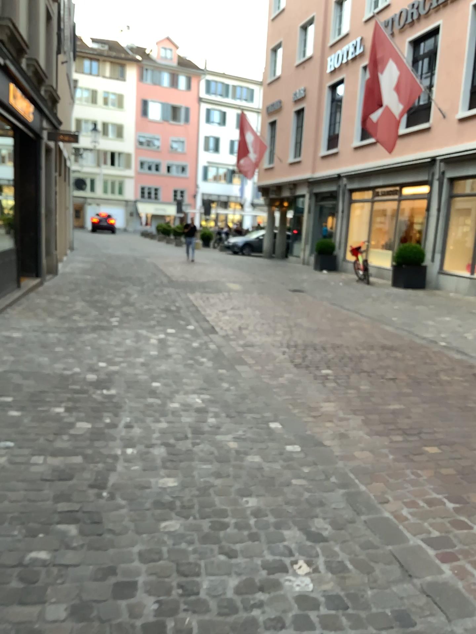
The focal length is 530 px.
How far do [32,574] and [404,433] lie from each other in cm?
253

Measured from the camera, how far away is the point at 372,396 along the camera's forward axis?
4457 mm

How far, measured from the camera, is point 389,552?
2295 millimetres

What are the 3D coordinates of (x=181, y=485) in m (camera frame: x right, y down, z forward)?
(-0.29, 0.90, 2.75)

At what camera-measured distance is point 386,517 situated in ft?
8.41

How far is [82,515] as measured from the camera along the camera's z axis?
2.40 meters

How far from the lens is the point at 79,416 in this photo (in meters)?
3.62

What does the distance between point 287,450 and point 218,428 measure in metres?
0.53

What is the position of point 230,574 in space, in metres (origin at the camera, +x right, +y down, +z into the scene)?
(-0.03, 1.02, 2.06)

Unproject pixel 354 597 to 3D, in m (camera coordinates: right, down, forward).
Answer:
(0.44, 1.08, 2.00)

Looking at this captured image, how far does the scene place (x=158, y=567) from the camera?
2.07 metres

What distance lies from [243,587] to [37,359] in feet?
11.4

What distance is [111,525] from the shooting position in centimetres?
234

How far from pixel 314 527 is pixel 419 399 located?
2.29m

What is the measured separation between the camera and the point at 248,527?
7.85 ft

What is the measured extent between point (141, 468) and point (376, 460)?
4.57ft

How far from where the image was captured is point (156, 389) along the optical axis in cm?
433
